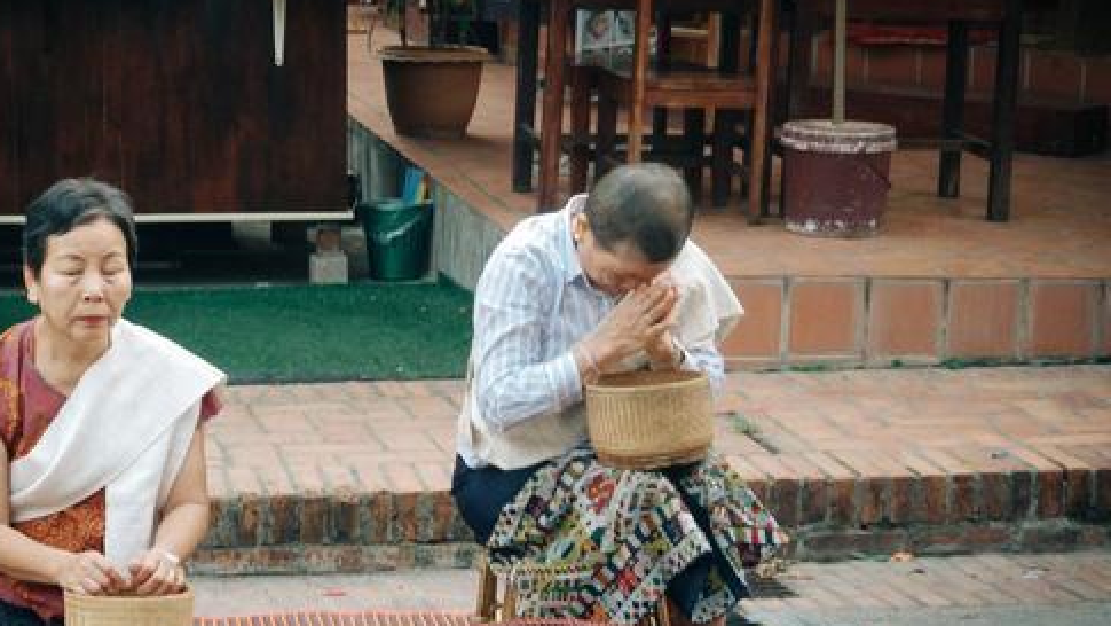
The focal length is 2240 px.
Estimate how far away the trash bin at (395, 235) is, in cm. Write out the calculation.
Edges: (396, 198), (396, 282)
True size ≈ 32.9 cm
Size in pixels = 282 - 198 = 84 px
Distance = focal length × true size / size in pixels = 2240 × 32.9 / 84 = 877.3 cm
